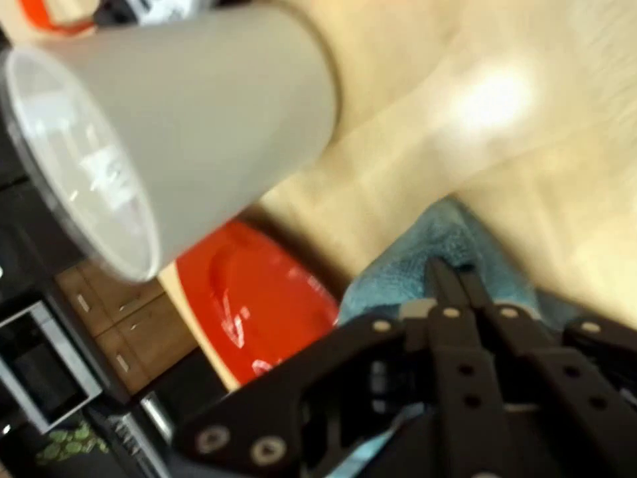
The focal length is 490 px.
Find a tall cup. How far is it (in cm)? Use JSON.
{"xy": [168, 117], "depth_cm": 17.5}
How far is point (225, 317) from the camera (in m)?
0.472
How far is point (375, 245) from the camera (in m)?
0.297
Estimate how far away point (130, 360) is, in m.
2.587
